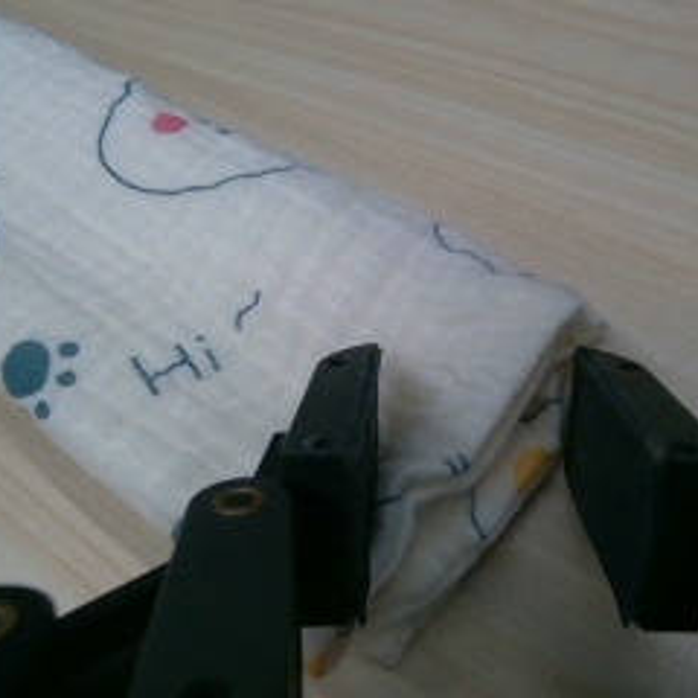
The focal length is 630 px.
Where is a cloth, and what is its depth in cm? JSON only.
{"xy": [143, 263], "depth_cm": 10.9}
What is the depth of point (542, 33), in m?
0.170
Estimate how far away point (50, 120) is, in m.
0.133
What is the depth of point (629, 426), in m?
0.073
